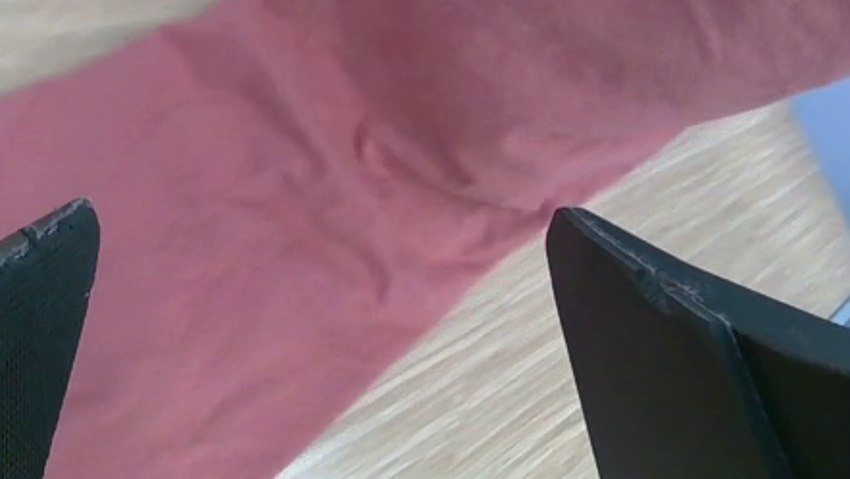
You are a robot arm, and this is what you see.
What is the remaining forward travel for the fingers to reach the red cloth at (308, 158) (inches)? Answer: The red cloth at (308, 158): 5.6 inches.
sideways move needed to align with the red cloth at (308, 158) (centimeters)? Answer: Roughly 1.4 centimeters left for the red cloth at (308, 158).
